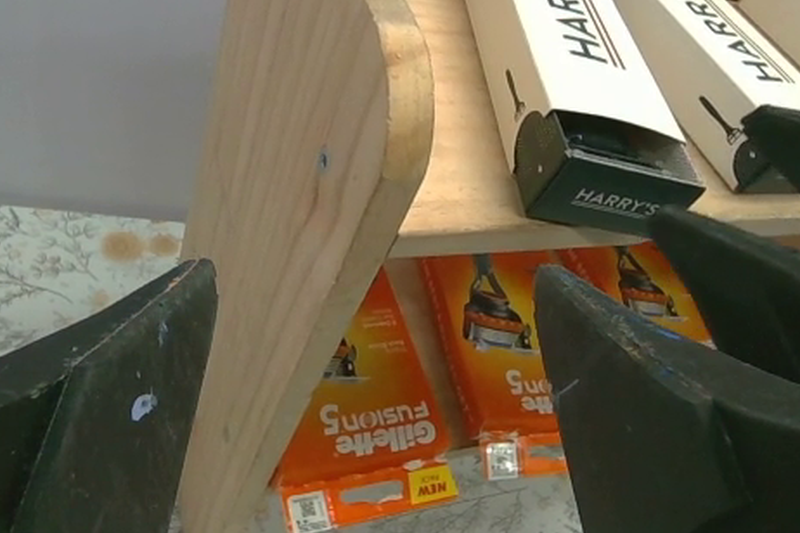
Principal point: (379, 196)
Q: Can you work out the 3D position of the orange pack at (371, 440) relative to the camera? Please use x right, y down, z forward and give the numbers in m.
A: (-0.004, 0.132, 0.367)
